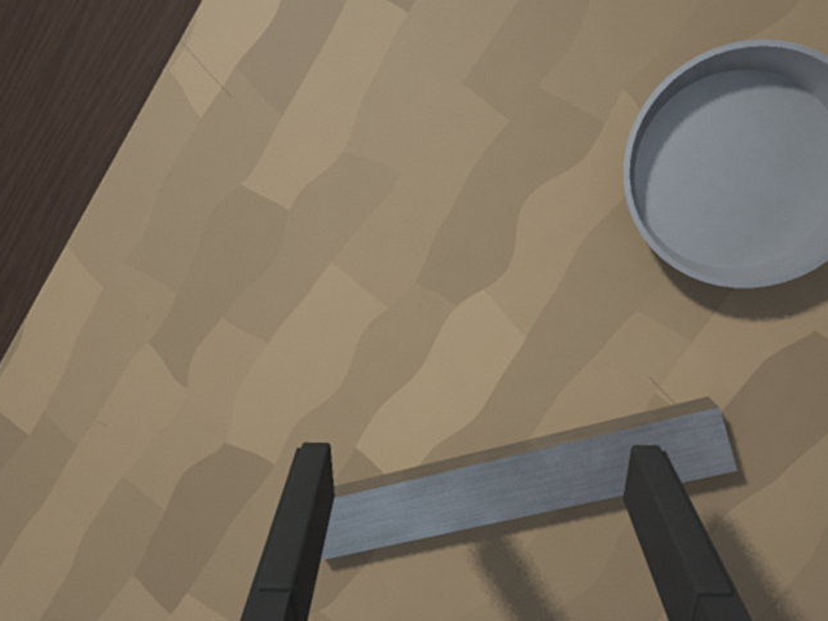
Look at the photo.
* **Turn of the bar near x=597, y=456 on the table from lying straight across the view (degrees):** 17°
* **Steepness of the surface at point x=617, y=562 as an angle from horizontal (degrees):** 0°
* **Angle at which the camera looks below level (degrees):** 76°
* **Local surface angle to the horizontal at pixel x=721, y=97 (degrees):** 0°
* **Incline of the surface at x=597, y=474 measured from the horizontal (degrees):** 0°
